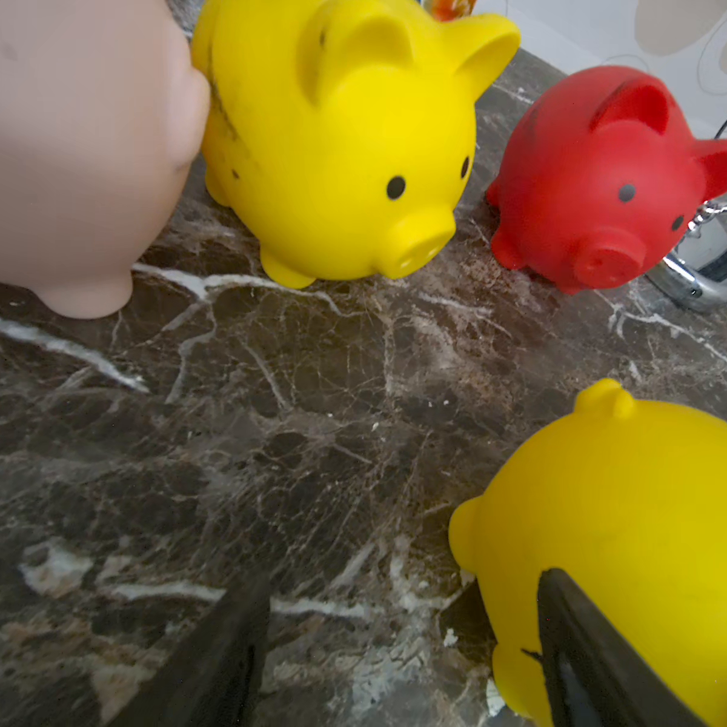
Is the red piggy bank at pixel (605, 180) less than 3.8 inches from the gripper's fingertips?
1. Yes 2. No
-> 2
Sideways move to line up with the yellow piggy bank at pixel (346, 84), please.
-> Left: 0.6 inches
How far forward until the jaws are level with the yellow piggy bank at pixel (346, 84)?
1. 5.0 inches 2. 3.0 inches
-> 2
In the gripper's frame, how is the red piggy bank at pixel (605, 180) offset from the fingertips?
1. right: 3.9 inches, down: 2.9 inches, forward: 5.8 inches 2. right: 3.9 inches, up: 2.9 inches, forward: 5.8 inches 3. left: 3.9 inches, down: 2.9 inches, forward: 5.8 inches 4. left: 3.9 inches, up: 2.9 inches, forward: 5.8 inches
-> 2
